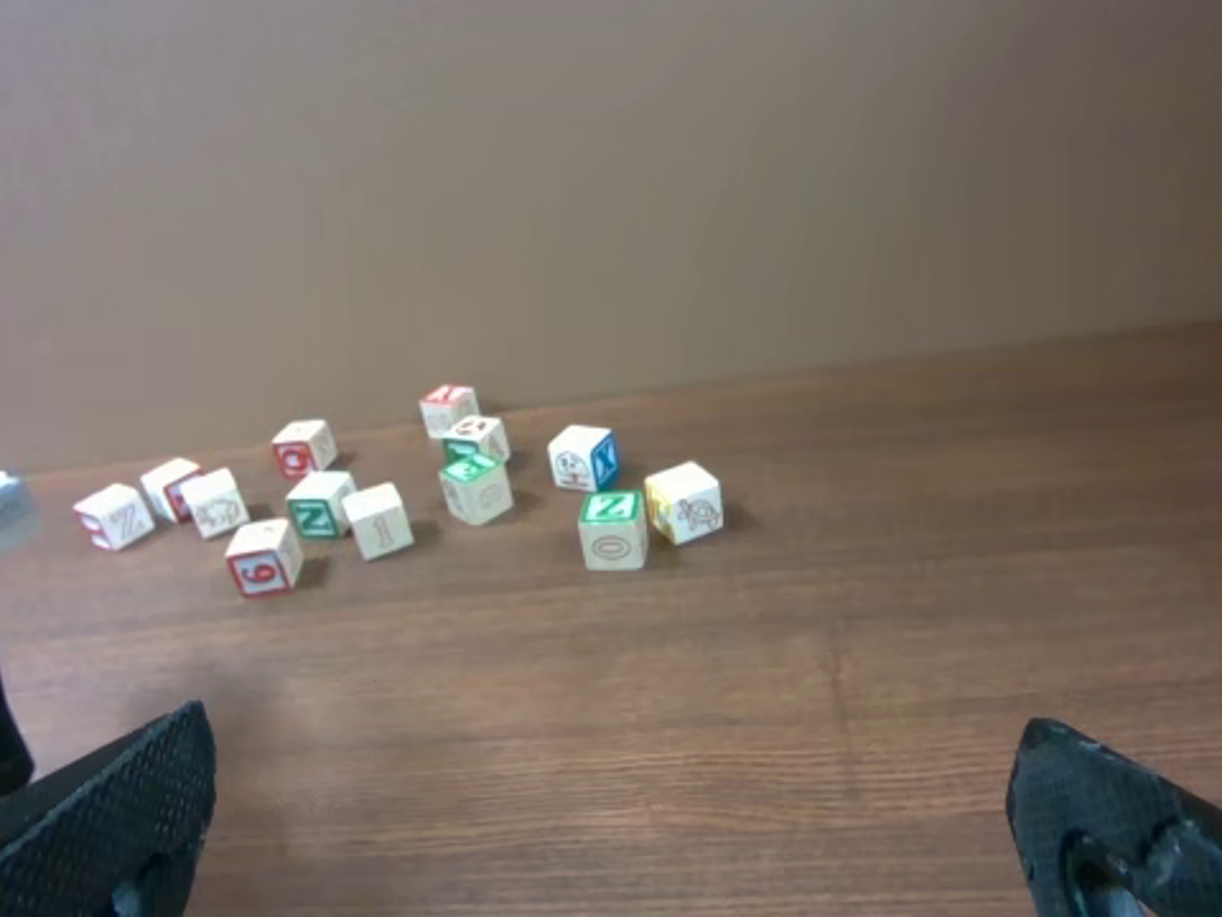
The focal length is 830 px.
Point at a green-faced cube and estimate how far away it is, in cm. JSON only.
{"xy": [612, 526], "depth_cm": 42.3}
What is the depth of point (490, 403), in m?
0.643
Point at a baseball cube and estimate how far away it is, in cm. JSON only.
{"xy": [375, 508], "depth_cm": 47.2}
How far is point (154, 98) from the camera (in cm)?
53.7
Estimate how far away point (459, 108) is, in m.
0.538
